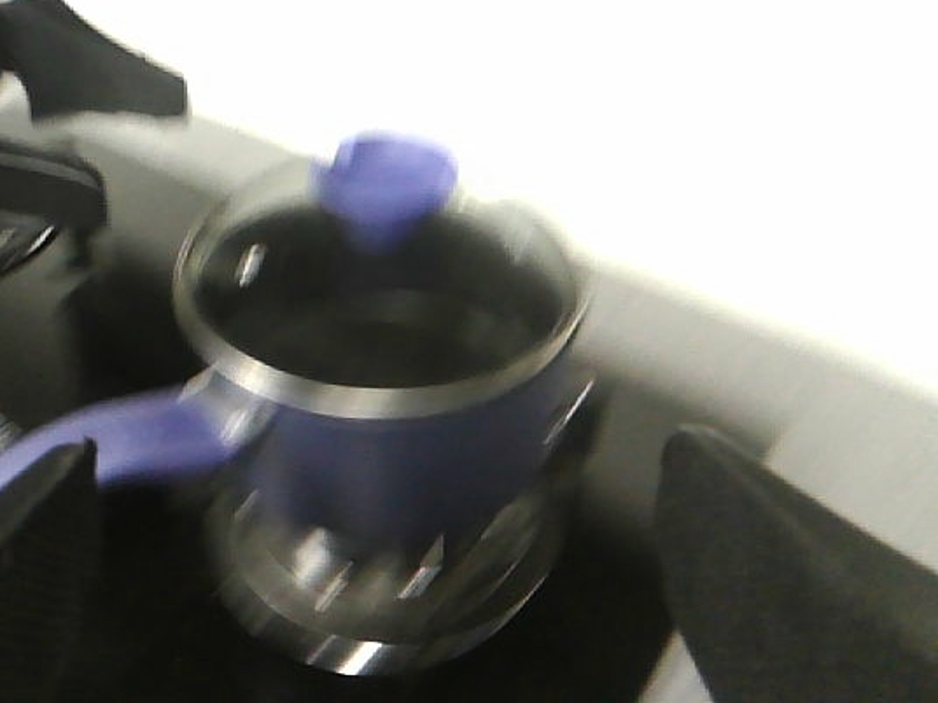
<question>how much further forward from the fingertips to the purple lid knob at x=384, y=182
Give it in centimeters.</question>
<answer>24.5 cm</answer>
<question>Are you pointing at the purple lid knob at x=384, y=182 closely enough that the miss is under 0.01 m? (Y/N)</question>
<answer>N</answer>
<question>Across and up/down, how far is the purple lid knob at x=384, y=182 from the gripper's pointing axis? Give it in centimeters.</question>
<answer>right by 0.3 cm, then down by 2.2 cm</answer>
